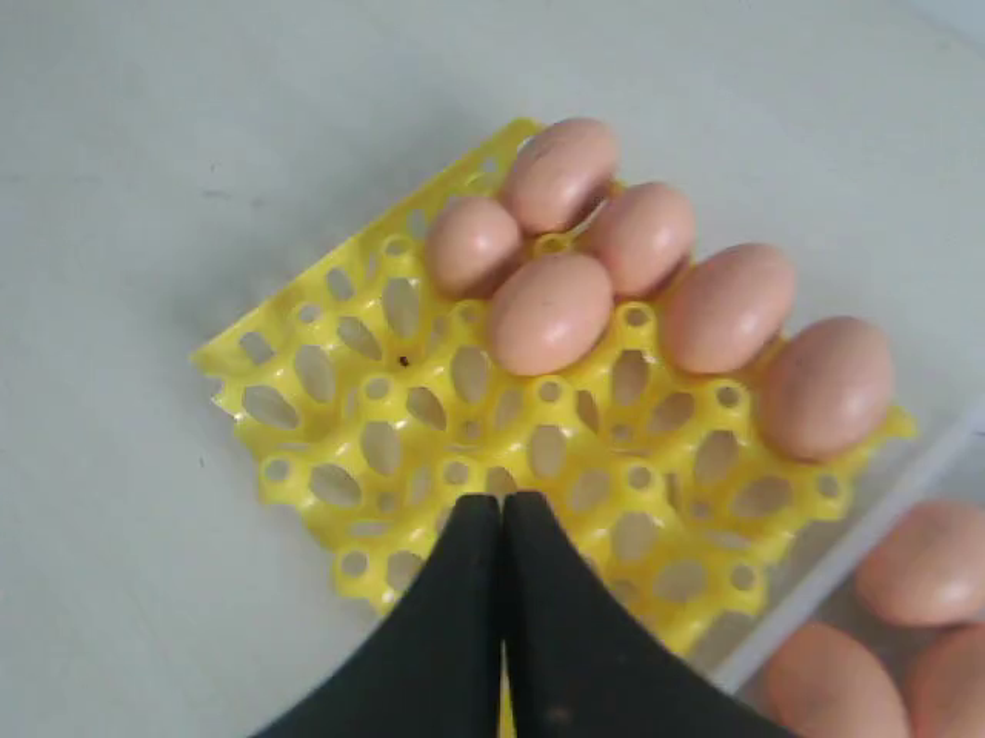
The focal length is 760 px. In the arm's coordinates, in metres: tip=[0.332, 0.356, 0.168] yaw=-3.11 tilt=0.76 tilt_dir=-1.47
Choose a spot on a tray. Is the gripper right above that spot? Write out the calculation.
Tray: pixel (356, 446)
Spot straight below the gripper: (516, 620)
Gap right in the picture ≈ -0.060 m
Gap up in the picture ≈ 0.060 m
Picture right, in the arm's axes = (cos(yaw), sin(yaw)) = (cos(-3.11), sin(-3.11)) = (-1.000, -0.032)
Picture up, in the arm's axes = (-sin(yaw), cos(yaw)) = (0.032, -1.000)
Move = gap right * picture right + gap up * picture up = -0.060 * (-1.000, -0.032) + 0.060 * (0.032, -1.000) = (0.062, -0.058) m
Goal = tip + move = (0.332, 0.356) + (0.062, -0.058) = (0.394, 0.298) m
Length of the move = sqrt(0.062^2 + (-0.058)^2) = 0.085 m
Lined up (within 0.02 m)? 0.085 >= 0.02, so no
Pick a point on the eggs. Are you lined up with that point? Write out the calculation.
Eggs: pixel (551, 312)
Spot straight below the gripper: (516, 620)
Gap right in the picture ≈ 0.014 m
Gap up in the picture ≈ 0.102 m
Picture right, in the arm's axes = (cos(yaw), sin(yaw)) = (cos(-3.11), sin(-3.11)) = (-1.000, -0.032)
Picture up, in the arm's axes = (-sin(yaw), cos(yaw)) = (0.032, -1.000)
Move = gap right * picture right + gap up * picture up = 0.014 * (-1.000, -0.032) + 0.102 * (0.032, -1.000) = (-0.011, -0.102) m
Goal = tip + move = (0.332, 0.356) + (-0.011, -0.102) = (0.321, 0.254) m
Length of the move = sqrt((-0.011)^2 + (-0.102)^2) = 0.103 m
Lined up (within 0.02 m)? 0.103 >= 0.02, so no
